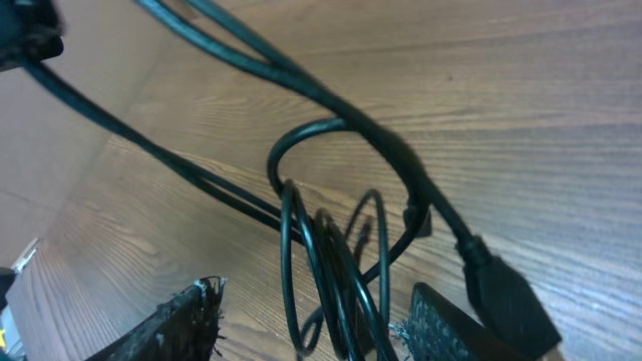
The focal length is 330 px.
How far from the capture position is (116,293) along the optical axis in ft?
1.649

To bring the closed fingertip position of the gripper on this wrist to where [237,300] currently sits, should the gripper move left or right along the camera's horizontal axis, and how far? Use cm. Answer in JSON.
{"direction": "left", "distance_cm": 9.3}

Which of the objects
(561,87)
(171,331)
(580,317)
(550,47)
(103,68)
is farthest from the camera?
(103,68)

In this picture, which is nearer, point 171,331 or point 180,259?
point 171,331

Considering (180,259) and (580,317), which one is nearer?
(580,317)

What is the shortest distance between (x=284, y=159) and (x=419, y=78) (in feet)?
0.646

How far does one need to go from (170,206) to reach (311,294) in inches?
12.68

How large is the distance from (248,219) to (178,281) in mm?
133

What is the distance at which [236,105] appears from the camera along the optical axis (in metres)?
0.567

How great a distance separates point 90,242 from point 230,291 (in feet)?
1.359

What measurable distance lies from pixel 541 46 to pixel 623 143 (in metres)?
0.127

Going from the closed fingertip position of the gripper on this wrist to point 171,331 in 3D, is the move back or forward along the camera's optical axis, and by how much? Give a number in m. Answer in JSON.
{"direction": "back", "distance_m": 0.028}

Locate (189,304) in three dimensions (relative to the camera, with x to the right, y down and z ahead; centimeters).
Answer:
(-3.0, 2.9, 7.6)

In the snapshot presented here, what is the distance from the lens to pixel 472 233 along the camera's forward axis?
10.78 inches

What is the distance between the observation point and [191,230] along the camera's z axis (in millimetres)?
475

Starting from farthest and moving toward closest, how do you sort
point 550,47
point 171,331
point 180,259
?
point 180,259, point 550,47, point 171,331

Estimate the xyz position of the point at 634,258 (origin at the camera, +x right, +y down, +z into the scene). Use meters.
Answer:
(0.210, 0.053, 0.215)

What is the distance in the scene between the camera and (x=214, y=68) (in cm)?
68.5

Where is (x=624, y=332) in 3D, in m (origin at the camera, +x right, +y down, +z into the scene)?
(0.191, 0.096, 0.202)

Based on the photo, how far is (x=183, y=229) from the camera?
1.598 ft

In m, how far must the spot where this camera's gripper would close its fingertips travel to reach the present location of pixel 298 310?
0.252

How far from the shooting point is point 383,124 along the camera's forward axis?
0.377 meters

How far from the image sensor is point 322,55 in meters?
0.503

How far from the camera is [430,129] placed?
0.342 m

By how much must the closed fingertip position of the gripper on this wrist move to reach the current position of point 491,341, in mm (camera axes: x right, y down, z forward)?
(33, -4, -33)

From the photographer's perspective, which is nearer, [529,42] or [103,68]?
[529,42]

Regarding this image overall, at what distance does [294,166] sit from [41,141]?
651mm
